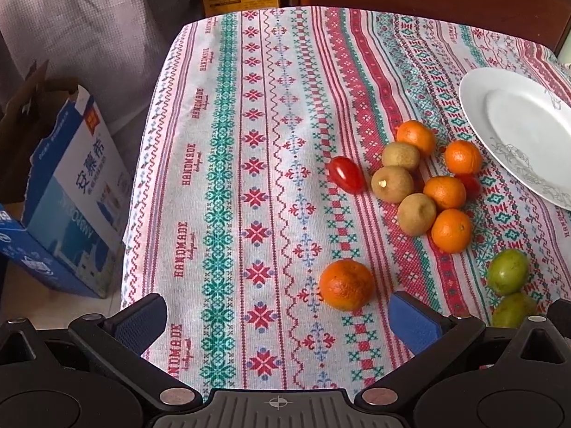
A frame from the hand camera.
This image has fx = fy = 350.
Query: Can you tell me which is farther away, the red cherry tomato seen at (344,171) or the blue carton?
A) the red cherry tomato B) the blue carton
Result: B) the blue carton
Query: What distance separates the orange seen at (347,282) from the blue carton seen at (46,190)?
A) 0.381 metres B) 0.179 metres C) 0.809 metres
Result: A) 0.381 metres
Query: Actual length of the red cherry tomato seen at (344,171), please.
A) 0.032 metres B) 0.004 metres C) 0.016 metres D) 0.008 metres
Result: A) 0.032 metres
